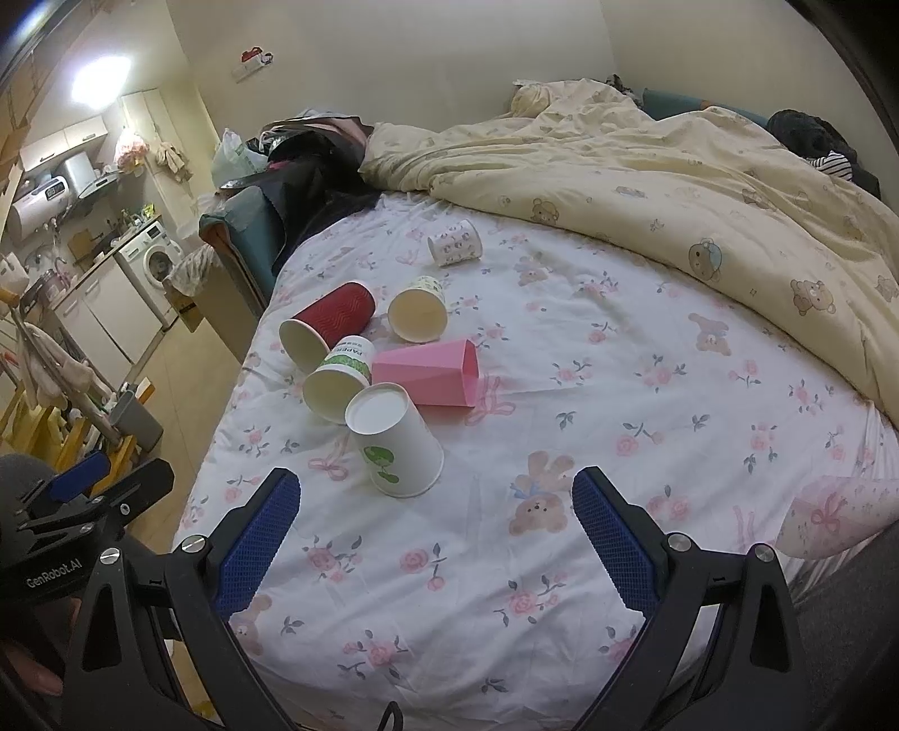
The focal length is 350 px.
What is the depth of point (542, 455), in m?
0.281
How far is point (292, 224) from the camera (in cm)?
73.8
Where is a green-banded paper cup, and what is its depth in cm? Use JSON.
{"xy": [337, 377], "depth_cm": 32.4}
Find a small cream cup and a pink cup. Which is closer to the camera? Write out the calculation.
Small cream cup: pixel (418, 311), depth ~ 40.1 cm
Pink cup: pixel (429, 374), depth ~ 31.3 cm
Compare the depths: 31.3 < 40.1
Answer: pink cup
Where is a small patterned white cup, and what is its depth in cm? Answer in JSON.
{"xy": [455, 243], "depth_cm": 51.6}
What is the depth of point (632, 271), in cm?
40.0
